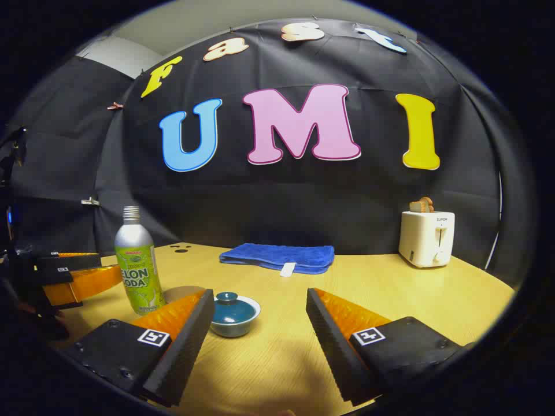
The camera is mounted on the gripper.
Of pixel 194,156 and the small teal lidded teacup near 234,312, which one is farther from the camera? pixel 194,156
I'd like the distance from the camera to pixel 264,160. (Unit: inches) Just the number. 24.1
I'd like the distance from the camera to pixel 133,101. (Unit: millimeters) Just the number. 771
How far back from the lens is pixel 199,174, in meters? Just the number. 0.703
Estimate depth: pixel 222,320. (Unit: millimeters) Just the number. 170
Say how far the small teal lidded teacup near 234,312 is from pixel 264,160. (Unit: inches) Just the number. 21.2
